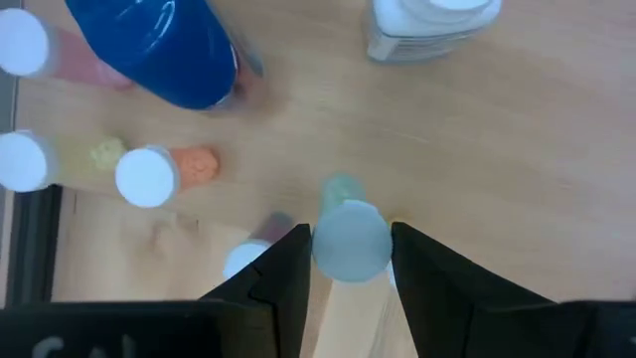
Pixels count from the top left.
Query: What depth does the camera see the big blue bottle seen at column 162, row 40 at? A rough figure will do. Say it as you would aloud.
Result: ten centimetres
Query: How much is the distance from the orange vial seen at column 157, row 172 to the white bottle seen at column 418, row 28? A rough figure will do. Say it as you would aloud.
Result: twelve centimetres
Query: The orange vial seen at column 157, row 172 — how wide is it in reality? A rough figure will do. Say it as you would aloud.
Result: two centimetres
Query: In this picture, how far from the camera is the pink bottle seen at column 45, row 51? A rough figure will do. Say it as you would aloud.
Result: thirteen centimetres
Query: What depth would a depth sensor at the camera report for the white bottle seen at column 418, row 28? A rough figure will do. Say it as you would aloud.
Result: twelve centimetres
